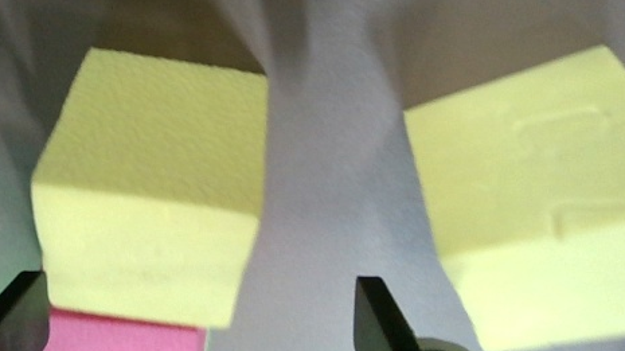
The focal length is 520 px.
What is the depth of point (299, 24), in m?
0.16
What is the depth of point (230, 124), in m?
0.15
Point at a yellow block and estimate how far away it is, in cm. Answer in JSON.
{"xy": [540, 159], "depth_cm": 13.9}
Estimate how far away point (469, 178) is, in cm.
14.5
